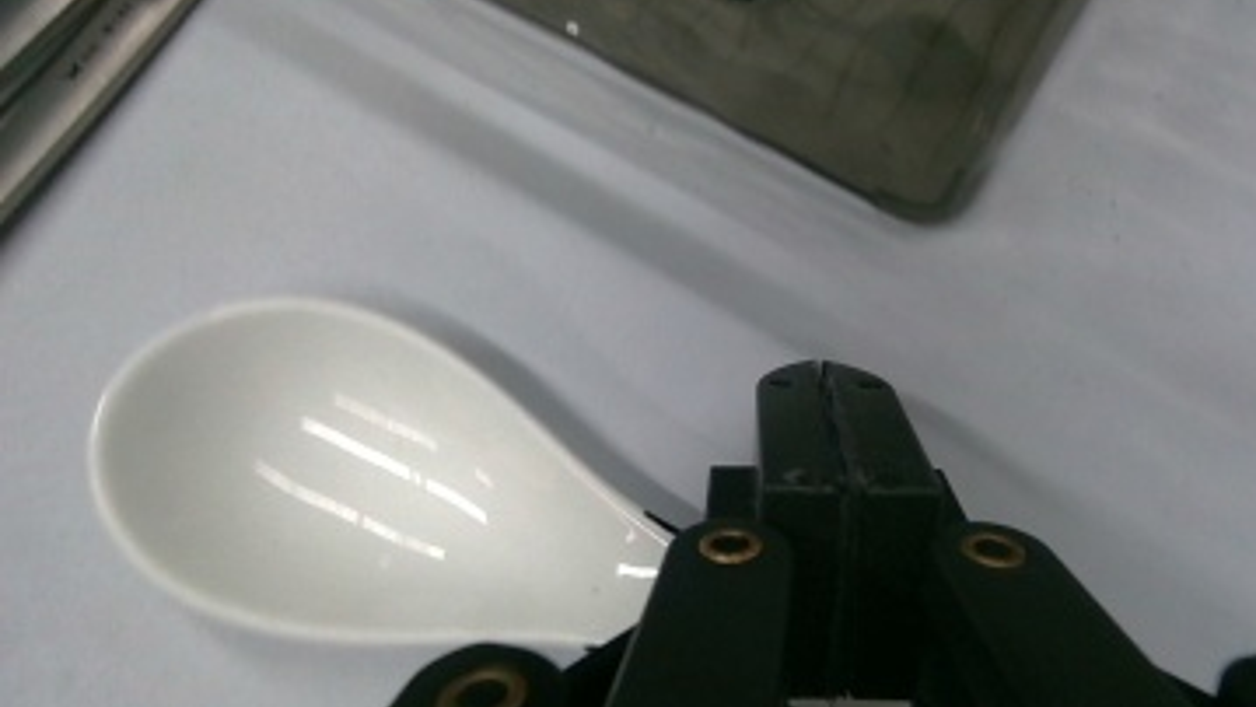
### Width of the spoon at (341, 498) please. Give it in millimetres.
Approximately 48 mm.

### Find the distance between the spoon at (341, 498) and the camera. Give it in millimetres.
Approximately 94 mm.

